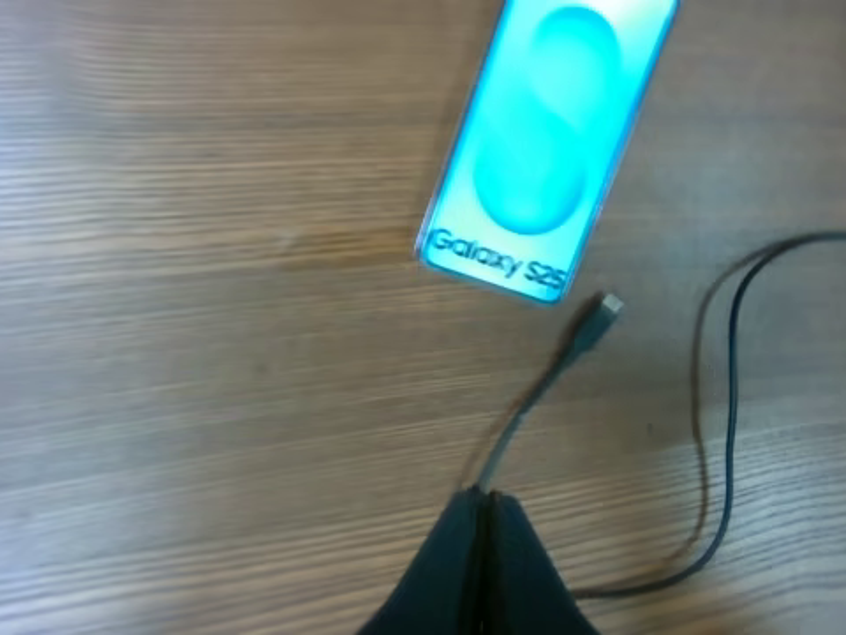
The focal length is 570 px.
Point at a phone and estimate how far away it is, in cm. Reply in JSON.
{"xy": [573, 50], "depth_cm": 23.1}
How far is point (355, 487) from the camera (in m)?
0.26
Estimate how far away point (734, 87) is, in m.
0.26
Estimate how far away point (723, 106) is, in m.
0.26
